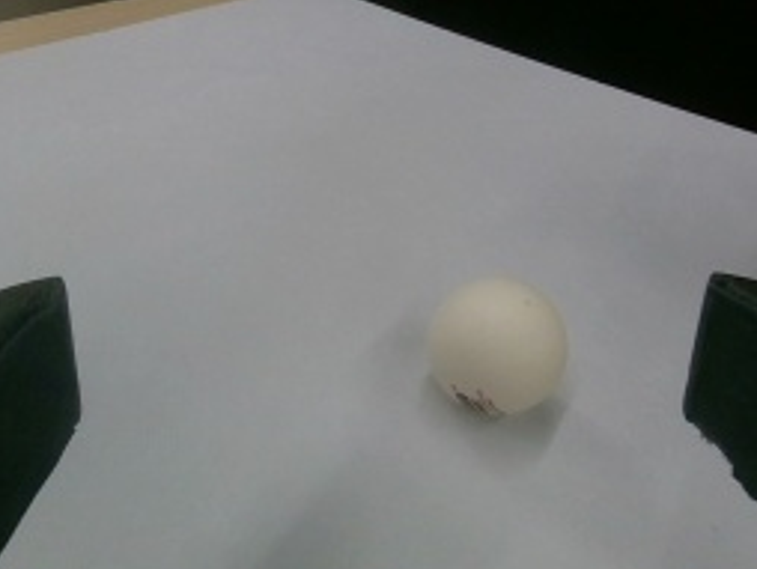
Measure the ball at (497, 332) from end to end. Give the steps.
Real span ≈ 3.9 cm
Endpoints: (497, 278), (497, 418)
Span in pixels = 418 - 278 = 140 px
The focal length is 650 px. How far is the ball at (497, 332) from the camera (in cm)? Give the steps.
Depth = focal length * real span / span in pixels = 650 * 3.9 / 140 = 18.1 cm
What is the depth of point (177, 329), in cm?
21.3
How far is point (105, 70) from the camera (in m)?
0.363
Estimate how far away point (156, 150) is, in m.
0.301
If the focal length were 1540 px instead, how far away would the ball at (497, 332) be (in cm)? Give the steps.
Depth = focal length * real span / span in pixels = 1540 * 3.9 / 140 = 42.9 cm
